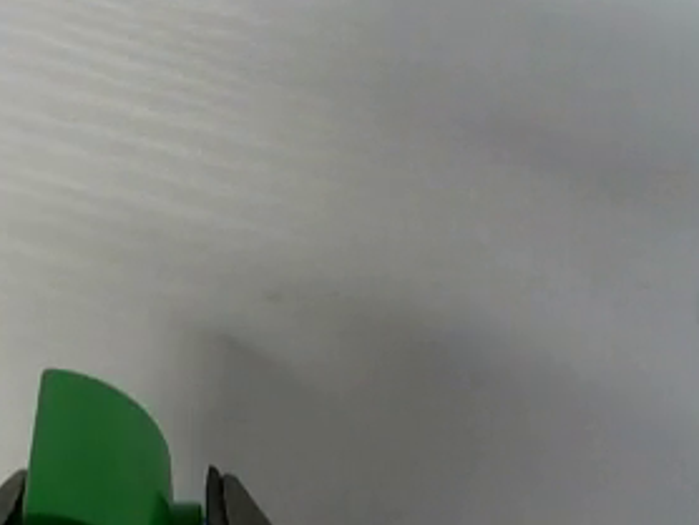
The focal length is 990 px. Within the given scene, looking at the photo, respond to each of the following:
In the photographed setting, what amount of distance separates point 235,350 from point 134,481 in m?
0.067

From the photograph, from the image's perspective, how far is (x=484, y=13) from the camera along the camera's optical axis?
170 millimetres

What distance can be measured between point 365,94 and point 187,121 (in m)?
0.031

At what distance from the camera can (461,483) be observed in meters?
0.200

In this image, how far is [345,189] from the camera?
180 millimetres

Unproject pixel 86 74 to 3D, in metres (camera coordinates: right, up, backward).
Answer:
(-0.047, 0.034, -0.175)

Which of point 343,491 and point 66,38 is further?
point 343,491

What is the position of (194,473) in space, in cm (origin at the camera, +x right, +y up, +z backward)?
(-3.2, -4.4, -20.2)

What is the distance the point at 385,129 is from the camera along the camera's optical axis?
0.177m

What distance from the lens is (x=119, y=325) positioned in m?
0.191

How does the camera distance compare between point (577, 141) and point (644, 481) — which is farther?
point (644, 481)

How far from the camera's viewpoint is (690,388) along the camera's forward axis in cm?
19.0

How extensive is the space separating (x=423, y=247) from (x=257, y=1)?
0.052m

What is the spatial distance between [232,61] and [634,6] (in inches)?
2.52

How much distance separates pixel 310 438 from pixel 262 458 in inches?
0.44

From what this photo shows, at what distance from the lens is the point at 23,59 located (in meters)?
0.174

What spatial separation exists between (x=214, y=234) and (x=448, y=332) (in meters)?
0.047

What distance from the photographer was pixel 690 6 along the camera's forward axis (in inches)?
6.64

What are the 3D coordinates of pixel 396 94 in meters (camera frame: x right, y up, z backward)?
(0.007, 0.028, -0.174)

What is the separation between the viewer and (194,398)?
0.196 metres
